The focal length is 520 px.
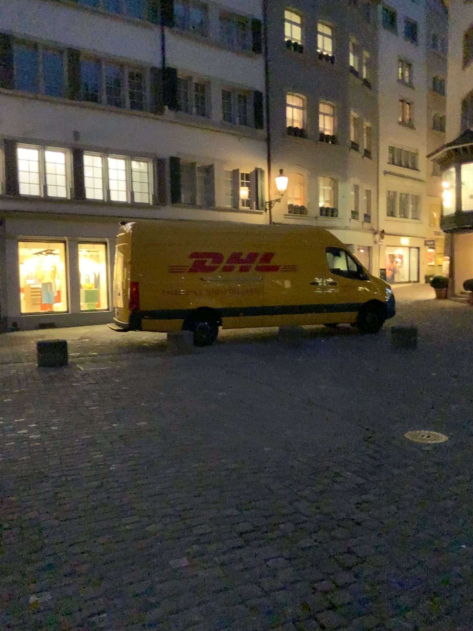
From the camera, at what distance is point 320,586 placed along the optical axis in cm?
223

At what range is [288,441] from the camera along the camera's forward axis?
4.18 metres

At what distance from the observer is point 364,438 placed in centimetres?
415

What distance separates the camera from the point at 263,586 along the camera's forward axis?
2.25 metres

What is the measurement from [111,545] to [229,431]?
6.47ft

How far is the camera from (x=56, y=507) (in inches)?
121

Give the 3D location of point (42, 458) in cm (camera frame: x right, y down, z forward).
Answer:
(-146, 113, 393)

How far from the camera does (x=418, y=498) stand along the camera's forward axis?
304 cm

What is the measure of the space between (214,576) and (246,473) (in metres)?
1.20

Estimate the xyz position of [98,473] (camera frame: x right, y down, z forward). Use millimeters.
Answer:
(-943, 1133, 3594)

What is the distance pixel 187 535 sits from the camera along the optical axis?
2.69 m

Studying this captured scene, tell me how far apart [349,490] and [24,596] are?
1863mm

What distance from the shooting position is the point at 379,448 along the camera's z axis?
3902mm

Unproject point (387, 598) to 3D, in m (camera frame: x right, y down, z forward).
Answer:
(0.62, 1.19, 2.14)

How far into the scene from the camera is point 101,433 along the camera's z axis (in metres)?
4.49
